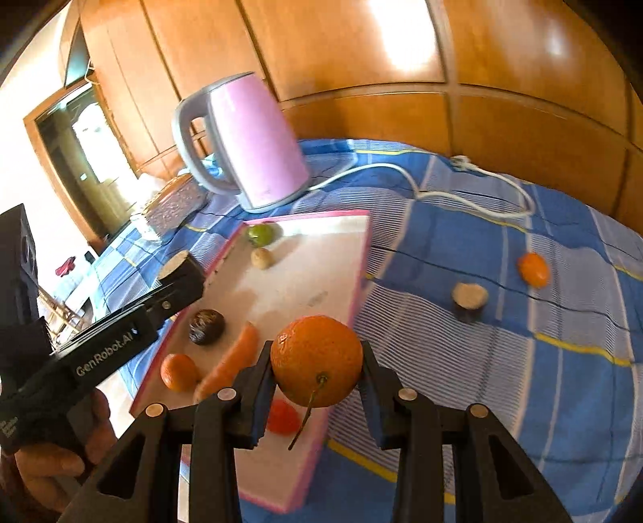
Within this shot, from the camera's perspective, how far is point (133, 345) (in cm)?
8.4

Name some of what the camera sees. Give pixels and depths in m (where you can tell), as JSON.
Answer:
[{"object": "orange", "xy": [316, 360], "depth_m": 0.091}, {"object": "blue cloth", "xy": [523, 362]}]

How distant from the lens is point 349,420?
16.2 cm

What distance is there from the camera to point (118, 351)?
78 millimetres

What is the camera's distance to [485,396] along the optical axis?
142 millimetres

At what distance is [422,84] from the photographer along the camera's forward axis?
0.983 feet

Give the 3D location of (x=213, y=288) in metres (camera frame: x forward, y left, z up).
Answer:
(0.290, 0.128, -0.010)

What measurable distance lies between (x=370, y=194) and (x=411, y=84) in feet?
0.798

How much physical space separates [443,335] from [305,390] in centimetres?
15.2

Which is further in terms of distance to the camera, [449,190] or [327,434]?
[449,190]

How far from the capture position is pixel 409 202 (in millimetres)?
295

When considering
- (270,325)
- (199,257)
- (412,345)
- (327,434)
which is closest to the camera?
(327,434)

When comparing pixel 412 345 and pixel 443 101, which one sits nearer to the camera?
pixel 412 345

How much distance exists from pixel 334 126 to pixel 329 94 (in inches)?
3.01

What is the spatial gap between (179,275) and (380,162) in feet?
1.347

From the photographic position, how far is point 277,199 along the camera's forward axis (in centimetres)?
39.4

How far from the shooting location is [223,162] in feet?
1.132

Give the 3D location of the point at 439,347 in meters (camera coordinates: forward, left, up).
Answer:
(0.184, -0.103, -0.056)
